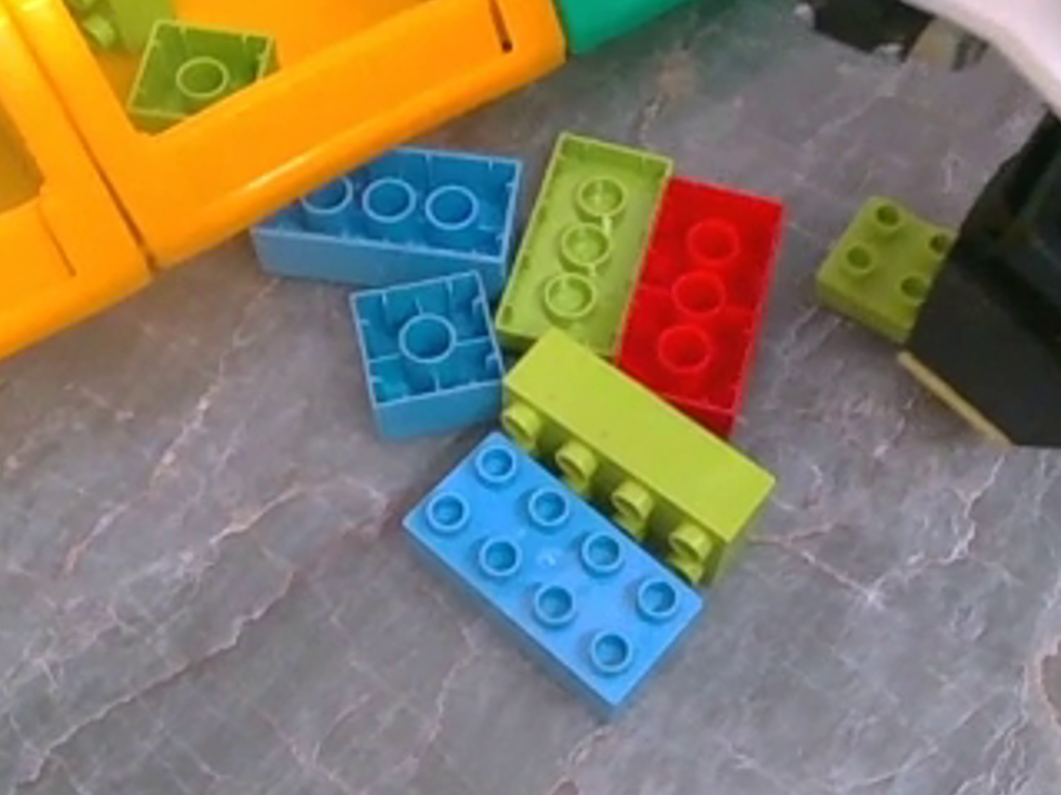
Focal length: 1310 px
1. Which is safer from a crop that removes the top part of the photo, the red lego at x=696, y=311 or the long blue lego at x=557, y=573?
the long blue lego
2. Suppose the image is a map with north at the bottom. Is the red lego at x=696, y=311 north of the long blue lego at x=557, y=573?
no
